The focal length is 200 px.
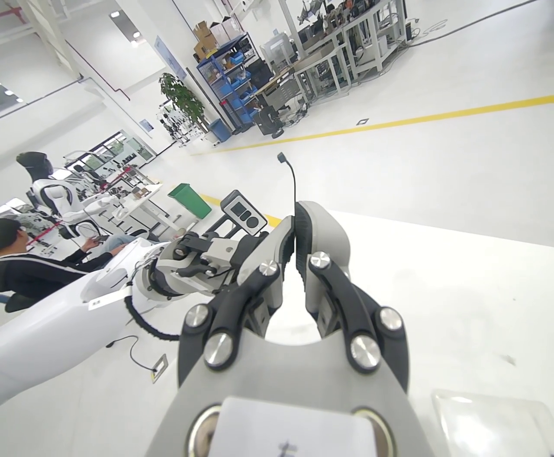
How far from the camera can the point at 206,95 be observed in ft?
14.322

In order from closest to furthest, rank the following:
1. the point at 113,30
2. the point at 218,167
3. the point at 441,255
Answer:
the point at 441,255, the point at 218,167, the point at 113,30

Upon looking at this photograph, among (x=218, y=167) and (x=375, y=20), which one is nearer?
(x=375, y=20)

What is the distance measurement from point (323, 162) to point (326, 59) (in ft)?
7.968

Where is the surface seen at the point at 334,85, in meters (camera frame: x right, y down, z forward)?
(0.762, -2.394, 3.600)

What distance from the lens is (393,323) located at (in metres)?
0.066

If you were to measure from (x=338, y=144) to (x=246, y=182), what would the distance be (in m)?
1.328

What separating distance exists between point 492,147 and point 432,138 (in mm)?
414

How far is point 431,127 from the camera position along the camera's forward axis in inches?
65.99

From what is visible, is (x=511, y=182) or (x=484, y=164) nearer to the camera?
(x=511, y=182)

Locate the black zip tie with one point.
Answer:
(282, 157)

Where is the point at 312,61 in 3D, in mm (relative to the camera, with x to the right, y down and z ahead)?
(313, -2562, 3235)

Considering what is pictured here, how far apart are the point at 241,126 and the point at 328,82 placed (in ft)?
7.511

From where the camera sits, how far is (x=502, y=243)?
0.319 metres

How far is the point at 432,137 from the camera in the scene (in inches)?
62.76

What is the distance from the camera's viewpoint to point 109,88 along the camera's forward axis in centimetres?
495.1

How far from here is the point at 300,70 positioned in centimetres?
343.0

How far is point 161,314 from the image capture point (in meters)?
1.656
